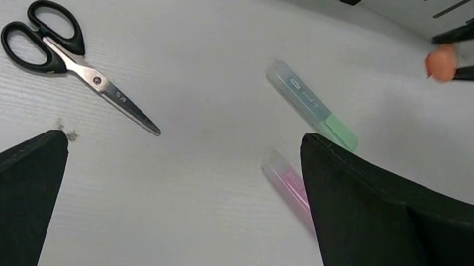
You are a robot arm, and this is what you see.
Tapping the scissors on its right edge sends it which way, toward the centre or away from the centre of the image?
=> away from the centre
If I flick the scissors sideways toward whichever left-or-right border of the image is farthest, does it go left or right?
=> right
